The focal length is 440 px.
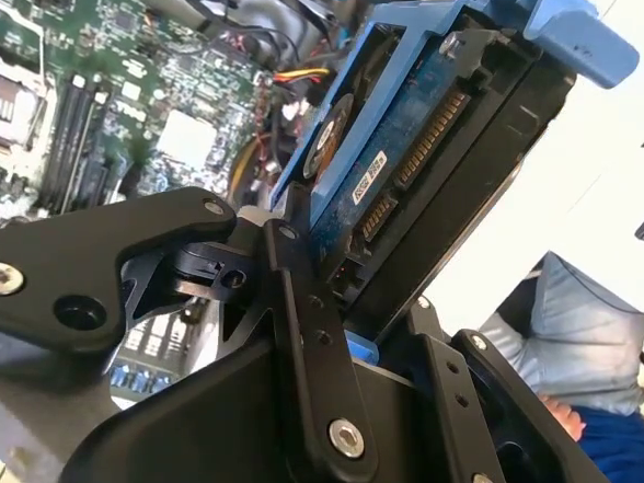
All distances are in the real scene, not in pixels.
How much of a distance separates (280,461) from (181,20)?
15.94 inches

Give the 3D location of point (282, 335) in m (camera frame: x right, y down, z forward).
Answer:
(-0.008, 0.018, 0.082)

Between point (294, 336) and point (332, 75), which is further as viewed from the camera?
point (332, 75)

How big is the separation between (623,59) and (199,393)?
0.099 meters

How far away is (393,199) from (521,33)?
44 millimetres

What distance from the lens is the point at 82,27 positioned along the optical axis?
370 millimetres

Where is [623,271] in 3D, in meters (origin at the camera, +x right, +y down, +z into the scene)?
(0.510, 0.050, 0.730)

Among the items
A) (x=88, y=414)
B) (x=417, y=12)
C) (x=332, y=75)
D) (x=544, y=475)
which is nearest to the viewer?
(x=88, y=414)

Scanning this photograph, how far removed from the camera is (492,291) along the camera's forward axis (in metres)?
0.594

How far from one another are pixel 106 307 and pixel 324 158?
0.105 metres

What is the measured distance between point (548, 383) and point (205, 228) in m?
1.010

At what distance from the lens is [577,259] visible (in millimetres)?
694

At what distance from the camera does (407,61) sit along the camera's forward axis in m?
0.117

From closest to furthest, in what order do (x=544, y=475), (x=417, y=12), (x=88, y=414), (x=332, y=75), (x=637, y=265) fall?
(x=88, y=414) → (x=544, y=475) → (x=417, y=12) → (x=332, y=75) → (x=637, y=265)

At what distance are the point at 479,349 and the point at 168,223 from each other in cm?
8.4

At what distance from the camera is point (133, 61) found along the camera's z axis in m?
0.386

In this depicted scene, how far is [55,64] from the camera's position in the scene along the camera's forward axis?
0.382 metres

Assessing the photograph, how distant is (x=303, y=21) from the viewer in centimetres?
39.5

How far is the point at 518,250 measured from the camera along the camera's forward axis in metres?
0.561

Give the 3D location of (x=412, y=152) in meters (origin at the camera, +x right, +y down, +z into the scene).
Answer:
(0.021, -0.021, 0.103)

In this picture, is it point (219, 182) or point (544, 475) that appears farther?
point (219, 182)

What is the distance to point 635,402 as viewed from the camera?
0.962m
